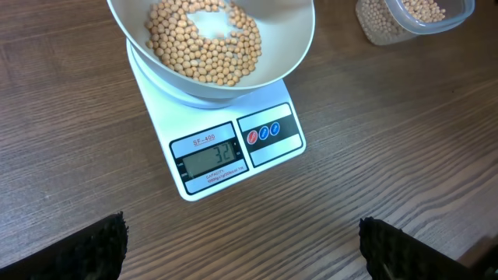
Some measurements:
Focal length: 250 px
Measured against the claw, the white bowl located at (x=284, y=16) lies right.
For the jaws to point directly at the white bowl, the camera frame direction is up.
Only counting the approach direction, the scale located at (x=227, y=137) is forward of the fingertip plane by seventeen centimetres.
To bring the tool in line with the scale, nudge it left.
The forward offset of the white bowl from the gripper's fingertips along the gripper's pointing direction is twenty-one centimetres.
